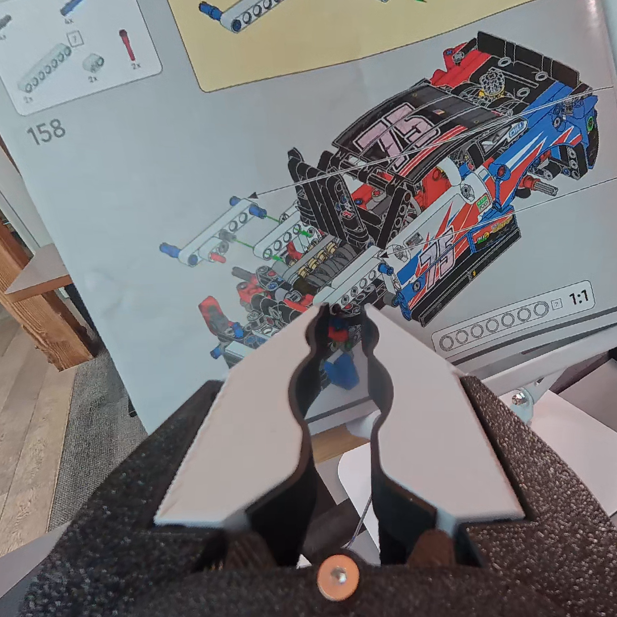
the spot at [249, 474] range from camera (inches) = 2.7
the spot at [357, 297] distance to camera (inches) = 6.1
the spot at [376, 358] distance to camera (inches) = 4.0
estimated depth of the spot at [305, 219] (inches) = 6.1
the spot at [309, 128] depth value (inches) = 6.1
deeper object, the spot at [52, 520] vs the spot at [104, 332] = spot at [52, 520]
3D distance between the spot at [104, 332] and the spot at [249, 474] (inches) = 4.6
